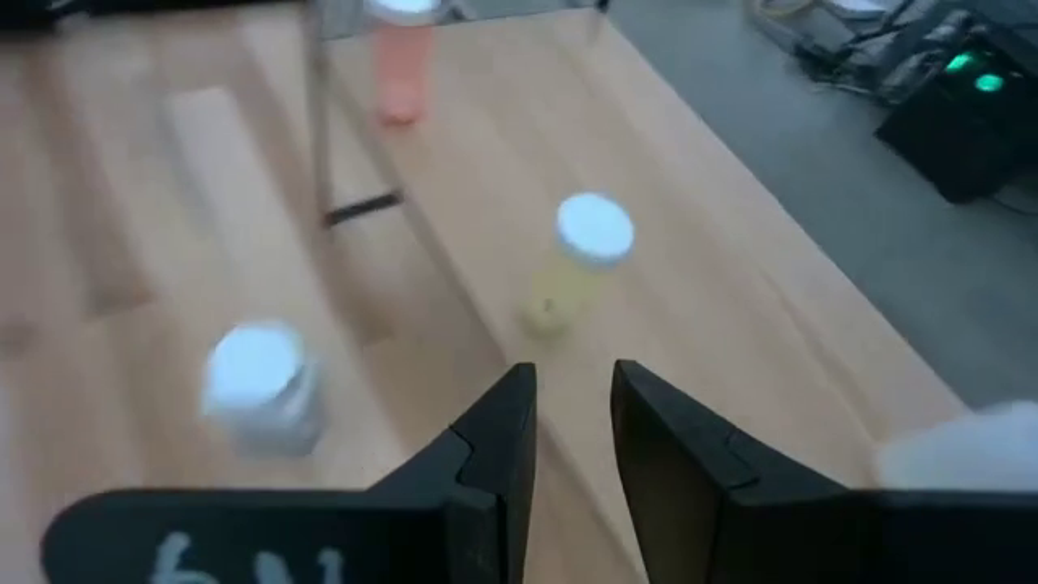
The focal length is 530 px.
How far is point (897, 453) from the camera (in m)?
0.215
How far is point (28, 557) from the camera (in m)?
0.250
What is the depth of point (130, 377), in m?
0.302
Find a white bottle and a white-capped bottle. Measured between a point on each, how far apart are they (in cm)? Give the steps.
White bottle: at (261, 403), depth ≈ 23.3 cm
White-capped bottle: at (592, 221), depth ≈ 17.0 cm
Gap across the image ≈ 15.7 cm
Depth gap = 23.3 − 17.0 = 6.3 cm
Total distance = √(gap across the image² + depth gap²) = √(15.7² + 6.3²) = 16.9 cm
